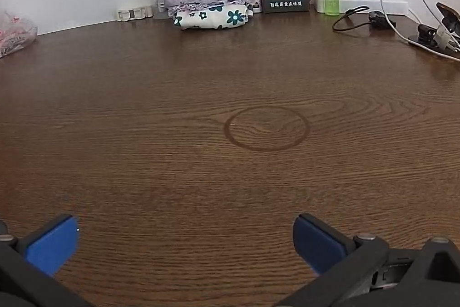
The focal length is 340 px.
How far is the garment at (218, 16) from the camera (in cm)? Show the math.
Real span ≈ 14.1 cm
Edge pixels: (173, 18), (249, 15)
Apparent span = sqrt((249 - 173)^2 + (18 - 15)^2) = 76 px
Distance from the camera = focal length * real span / apparent span = 340 * 14.1 / 76 = 63.1 cm
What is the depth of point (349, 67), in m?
0.390
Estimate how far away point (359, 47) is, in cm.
45.0
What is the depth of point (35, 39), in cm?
85.9
